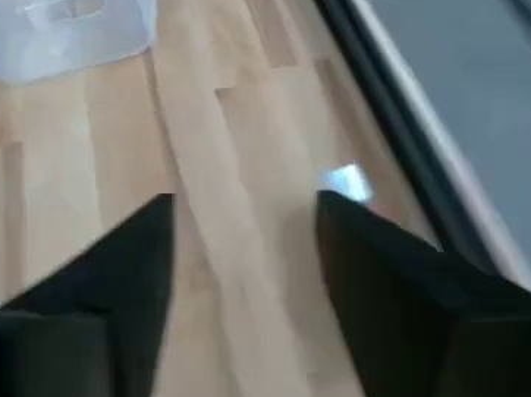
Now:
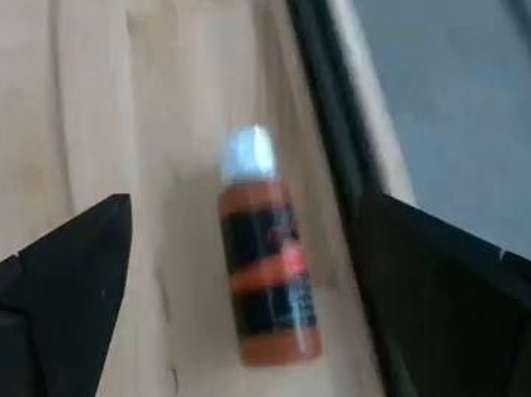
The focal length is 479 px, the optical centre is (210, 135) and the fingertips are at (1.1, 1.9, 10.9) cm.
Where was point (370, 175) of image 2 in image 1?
[455, 200]
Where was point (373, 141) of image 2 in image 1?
[448, 168]
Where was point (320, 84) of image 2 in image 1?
[390, 124]
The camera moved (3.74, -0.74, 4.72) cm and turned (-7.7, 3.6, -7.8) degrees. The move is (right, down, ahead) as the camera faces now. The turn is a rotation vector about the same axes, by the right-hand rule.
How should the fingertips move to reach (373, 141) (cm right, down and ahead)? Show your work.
Same point in image 1: (448, 168)
Lens distortion: small
With the camera's turn undone = (448, 168) rotated by (7.7, -3.6, 7.8) degrees = (409, 133)
Shift in x = 409 - 373 = 36 px
Pixels from centre = 409 - 210 = 199 px
Depth = (focal length × move right - pixels from centre × move ahead) / shift = (479 × 3.74 - 199 × 4.72) / 36 = (1791.46 - 939.28) / 36 = 852.18 / 36 = 23.7 cm
Right of the camera = (x - centre x) × depth / focal length = (373 - 210) × 23.7 / 479 = 8.1 cm
Down from the camera = (y - centre y) × depth / focal length = (141 - 135) × 23.7 / 479 = 0.3 cm
Offset = (right, down, depth) - fingertips = (8.1, 0.3, 23.7) - (1.1, 1.9, 10.9) = (7.0, -1.6, 12.8) cm
Between the fingers? no
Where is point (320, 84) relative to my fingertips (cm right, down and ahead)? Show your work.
Same point in image 1: (390, 124)
Lens distortion: small
With the camera's turn undone = (390, 124) rotated by (7.7, -3.6, 7.8) degrees = (362, 82)
Shift in x = 362 - 320 = 42 px
Pixels from centre = 362 - 210 = 152 px
Depth = (focal length × move right - pixels from centre × move ahead) / shift = (479 × 3.74 - 152 × 4.72) / 42 = (1791.46 - 717.44) / 42 = 1074.02 / 42 = 25.6 cm
Right of the camera = (x - centre x) × depth / focal length = (320 - 210) × 25.6 / 479 = 5.9 cm
Down from the camera = (y - centre y) × depth / focal length = (84 - 135) × 25.6 / 479 = -2.7 cm
Offset = (right, down, depth) - fingertips = (5.9, -2.7, 25.6) - (1.1, 1.9, 10.9) = (4.8, -4.6, 14.7) cm
Between the fingers? no
